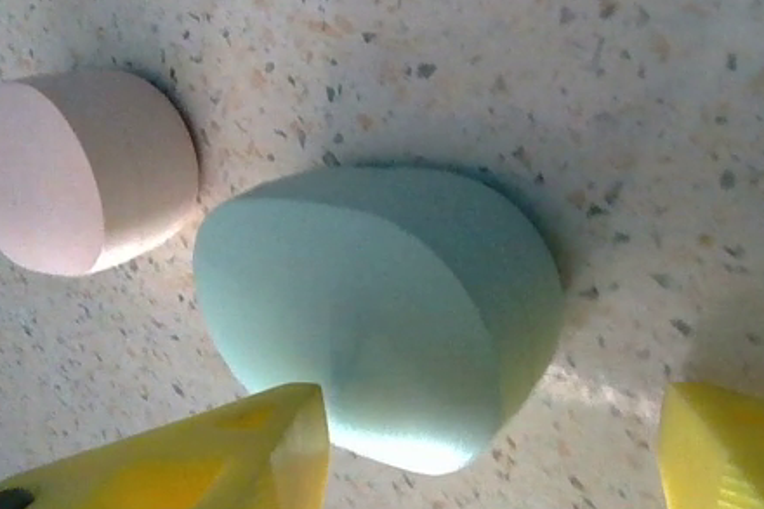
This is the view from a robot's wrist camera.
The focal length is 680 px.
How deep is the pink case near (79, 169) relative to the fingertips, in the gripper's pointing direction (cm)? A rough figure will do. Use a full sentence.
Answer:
The along-axis distance from the fingertips to the pink case near (79, 169) works out to 4cm.
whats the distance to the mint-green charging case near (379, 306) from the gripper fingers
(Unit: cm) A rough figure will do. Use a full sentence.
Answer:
The straight-line distance between the gripper tips and the mint-green charging case near (379, 306) is 2cm.
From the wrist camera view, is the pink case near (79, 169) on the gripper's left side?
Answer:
Yes
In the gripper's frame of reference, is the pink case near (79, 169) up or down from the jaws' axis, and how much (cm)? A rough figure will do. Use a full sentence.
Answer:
In the gripper frame, the vertical correction needed to align with the pink case near (79, 169) is 2cm up.
